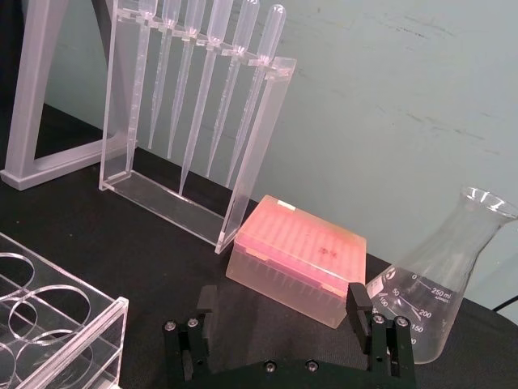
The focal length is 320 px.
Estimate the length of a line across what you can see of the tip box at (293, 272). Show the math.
Real size ~ 9.4 cm
Endpoints: (279, 302), (319, 218)
Size in the image = sqrt((319 - 279)**2 + (302 - 218)**2) = 93 px
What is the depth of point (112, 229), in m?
0.311
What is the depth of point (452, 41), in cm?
54.4
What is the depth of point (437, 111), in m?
0.595
